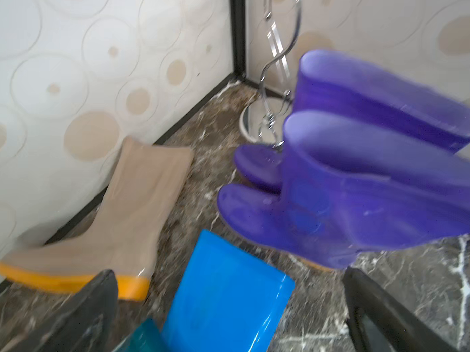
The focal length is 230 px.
[request] Work out how far left or right the beige boot at (117, 245) is from the claw. Round it.
[reply] 7 inches to the left, more or less.
[request] From the wrist camera view, how far is the purple rain boot at (377, 191) from the fingertips? Round it.
[reply] It's 5 inches.
[request] How far forward along the gripper's pointing direction does the beige boot at (117, 245) sit relative to the gripper's fingertips? Round it.
[reply] Roughly 8 inches ahead of the tips.
